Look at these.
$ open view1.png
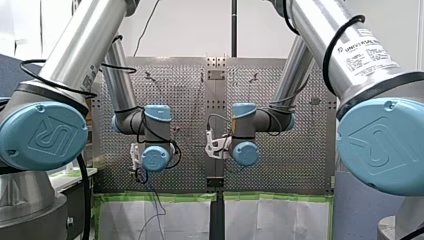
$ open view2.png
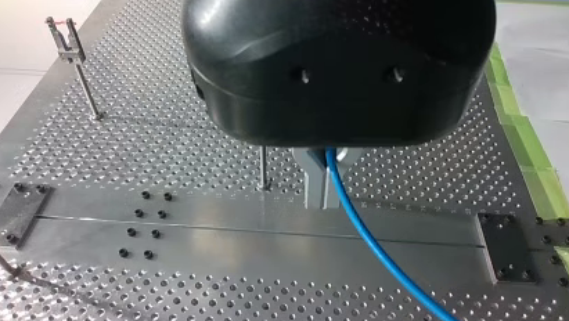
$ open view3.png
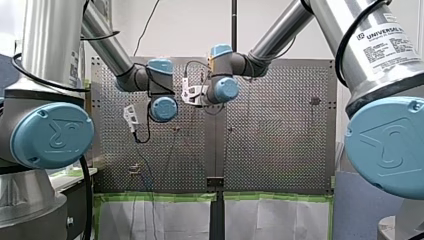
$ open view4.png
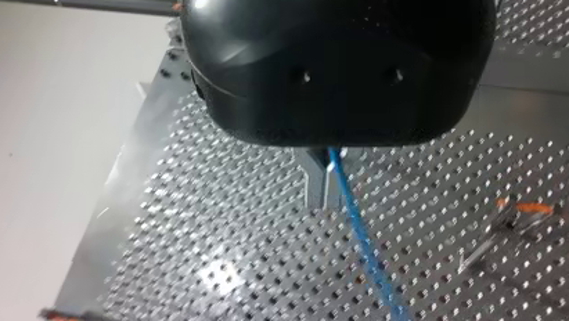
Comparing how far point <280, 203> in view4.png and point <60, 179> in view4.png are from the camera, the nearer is point <280, 203> in view4.png.
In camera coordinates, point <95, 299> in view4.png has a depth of 17.4in.
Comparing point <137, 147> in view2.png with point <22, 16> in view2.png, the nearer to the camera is point <137, 147> in view2.png.
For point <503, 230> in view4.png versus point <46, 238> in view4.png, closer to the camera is point <503, 230> in view4.png.
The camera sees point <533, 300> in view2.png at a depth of 18.9in.
